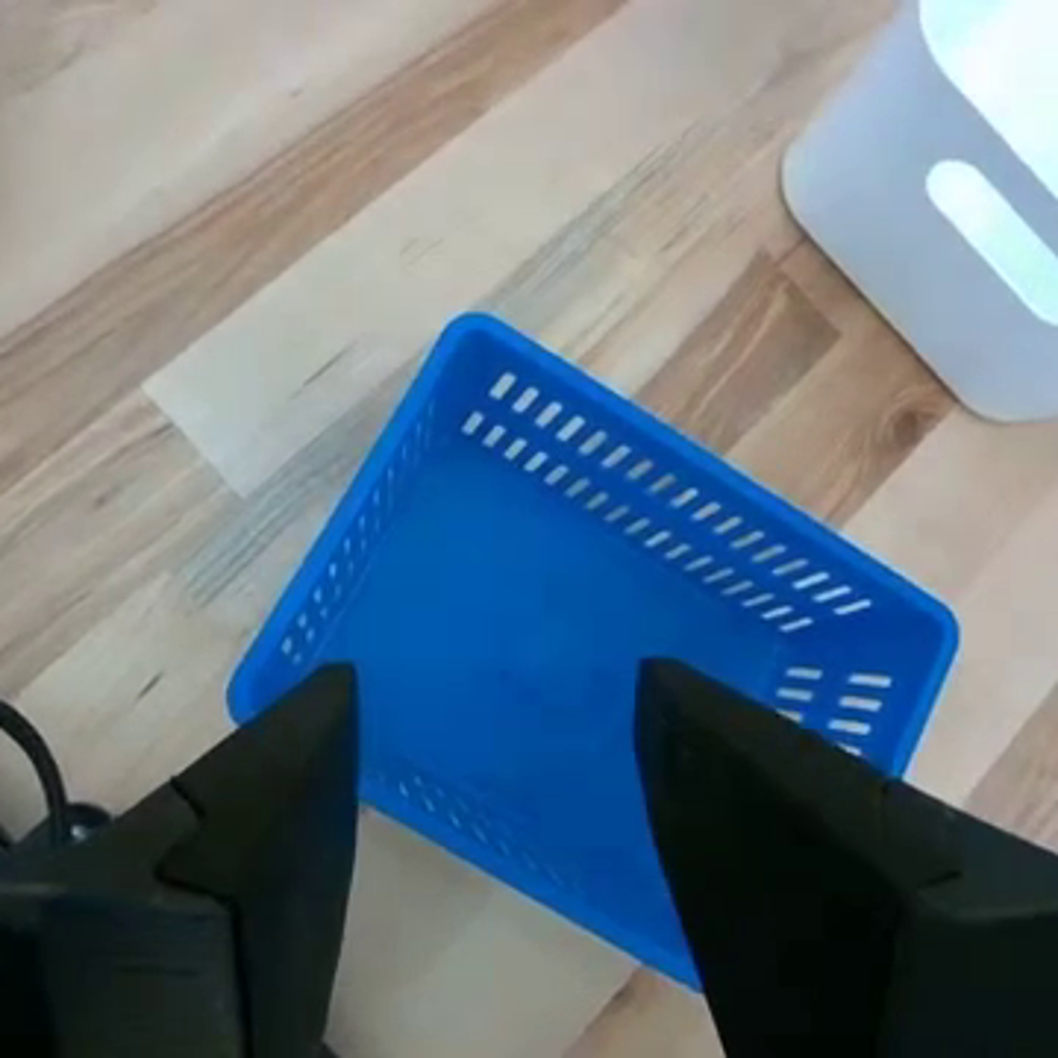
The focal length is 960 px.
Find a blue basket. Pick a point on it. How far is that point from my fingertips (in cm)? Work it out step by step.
Where the fingertips would meet: pixel (497, 705), depth ≈ 11.0 cm
Blue basket: pixel (548, 548), depth ≈ 28.4 cm
Forward = object depth - fingertip depth = 28.4 - 11.0 = 17.4 cm
Right of the fingertips ≈ 3.1 cm
Down from the fingertips ≈ -1.6 cm
Distance = √(forward² + right² + down²) = √(17.4² + 3.1² + (-1.6)²) = 17.7 cm
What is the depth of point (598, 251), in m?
0.303
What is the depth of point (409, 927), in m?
0.262
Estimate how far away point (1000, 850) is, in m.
0.063
